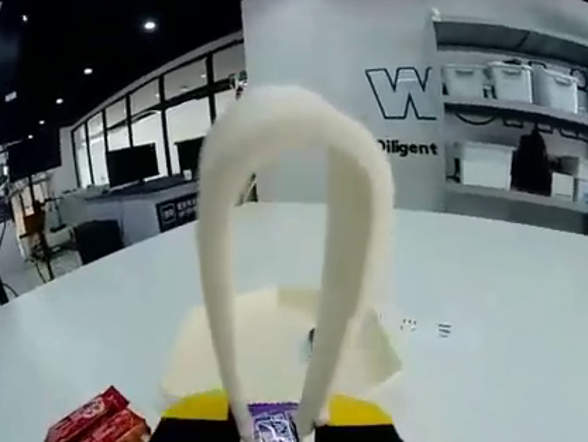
Measure the straight-line distance from pixel (492, 362) to the tray at (271, 339). (Unit: cm)
About 23.9 cm

How far is it from pixel (481, 89) over to pixel (282, 346)? (Unit: cm)
About 238.4 cm

Report the depth value at the tray at (271, 339). (Unit: cm)
About 29.3 cm

What distance separates pixel (222, 40) from pixel (148, 40)? (Unit: cm)
About 108.1 cm

Which is more close to camera, pixel (492, 362) or pixel (114, 269)?
Pixel (492, 362)

